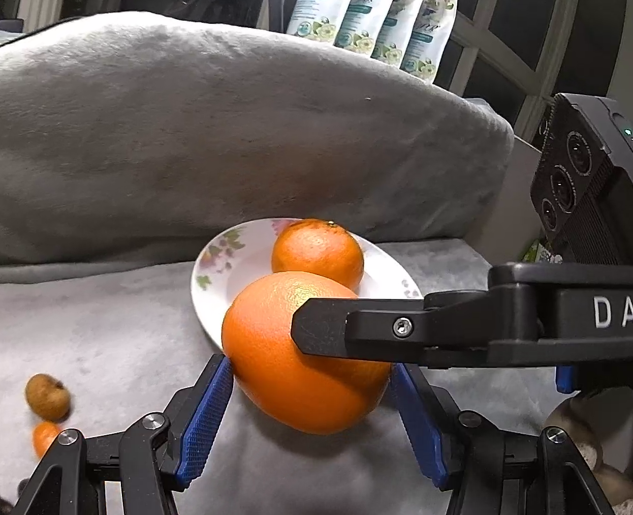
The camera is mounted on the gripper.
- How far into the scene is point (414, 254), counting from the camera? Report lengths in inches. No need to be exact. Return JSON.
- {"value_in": 14}
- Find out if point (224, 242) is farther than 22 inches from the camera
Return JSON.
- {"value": false}
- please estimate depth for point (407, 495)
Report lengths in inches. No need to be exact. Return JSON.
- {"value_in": 5}
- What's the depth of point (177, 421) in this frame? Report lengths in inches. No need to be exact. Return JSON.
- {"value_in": 3}
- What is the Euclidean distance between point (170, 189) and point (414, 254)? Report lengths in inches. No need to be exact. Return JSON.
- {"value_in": 11}
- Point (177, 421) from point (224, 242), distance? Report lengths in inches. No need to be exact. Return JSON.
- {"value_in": 7}
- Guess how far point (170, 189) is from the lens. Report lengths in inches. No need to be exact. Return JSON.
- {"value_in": 8}
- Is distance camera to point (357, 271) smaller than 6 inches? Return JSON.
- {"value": false}
